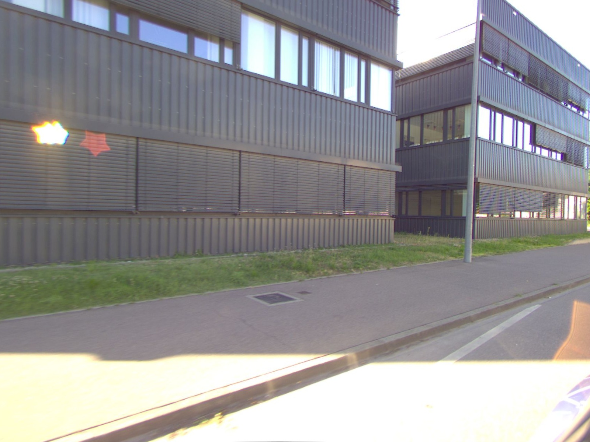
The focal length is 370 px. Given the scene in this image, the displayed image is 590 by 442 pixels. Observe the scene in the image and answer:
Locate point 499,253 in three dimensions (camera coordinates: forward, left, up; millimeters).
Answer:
(12913, -7024, -1081)

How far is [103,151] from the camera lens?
719cm

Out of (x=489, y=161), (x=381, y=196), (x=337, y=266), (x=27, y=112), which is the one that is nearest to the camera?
(x=27, y=112)

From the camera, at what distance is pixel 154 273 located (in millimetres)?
6660

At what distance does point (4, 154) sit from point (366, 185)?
374 inches

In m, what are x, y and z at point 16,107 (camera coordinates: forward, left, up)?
(6.35, 5.00, 1.97)

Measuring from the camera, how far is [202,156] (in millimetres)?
8493

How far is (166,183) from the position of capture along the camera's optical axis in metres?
7.99

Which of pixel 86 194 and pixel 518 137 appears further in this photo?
pixel 518 137

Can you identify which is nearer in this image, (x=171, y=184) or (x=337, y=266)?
(x=171, y=184)

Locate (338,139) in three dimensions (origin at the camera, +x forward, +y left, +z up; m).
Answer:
(11.38, -1.34, 2.43)

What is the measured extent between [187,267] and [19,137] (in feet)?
12.2

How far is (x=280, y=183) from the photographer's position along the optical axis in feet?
32.7

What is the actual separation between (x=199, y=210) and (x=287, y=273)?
8.57 ft

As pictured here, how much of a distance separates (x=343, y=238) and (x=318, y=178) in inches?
83.0

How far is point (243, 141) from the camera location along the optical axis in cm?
913

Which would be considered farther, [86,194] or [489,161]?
[489,161]

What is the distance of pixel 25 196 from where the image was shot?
6.44m

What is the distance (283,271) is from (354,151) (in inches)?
221

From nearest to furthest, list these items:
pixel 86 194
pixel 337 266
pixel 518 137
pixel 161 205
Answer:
pixel 86 194 → pixel 161 205 → pixel 337 266 → pixel 518 137

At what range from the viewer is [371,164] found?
12085 millimetres

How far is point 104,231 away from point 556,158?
25153 millimetres

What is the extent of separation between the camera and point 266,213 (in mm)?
9867
